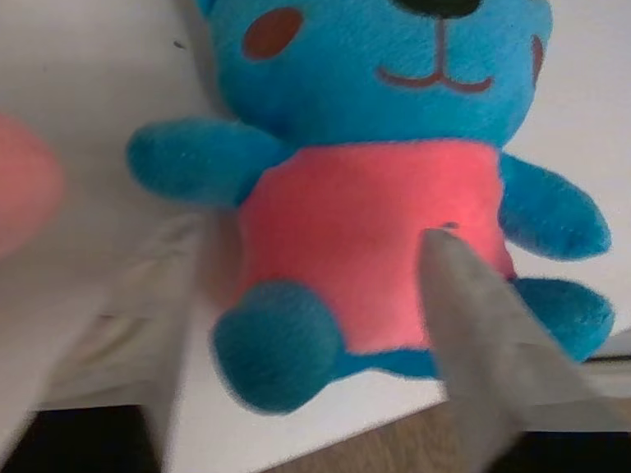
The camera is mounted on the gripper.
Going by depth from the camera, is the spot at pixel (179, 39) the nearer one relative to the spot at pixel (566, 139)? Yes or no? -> yes
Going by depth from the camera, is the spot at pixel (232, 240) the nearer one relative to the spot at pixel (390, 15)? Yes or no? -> no
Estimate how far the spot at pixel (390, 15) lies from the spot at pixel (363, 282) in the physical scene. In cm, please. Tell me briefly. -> Roughly 7.3 cm.
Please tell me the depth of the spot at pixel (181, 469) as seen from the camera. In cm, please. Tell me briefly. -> 16.1 cm or so.
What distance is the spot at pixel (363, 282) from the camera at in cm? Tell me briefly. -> 14.2 cm, roughly.
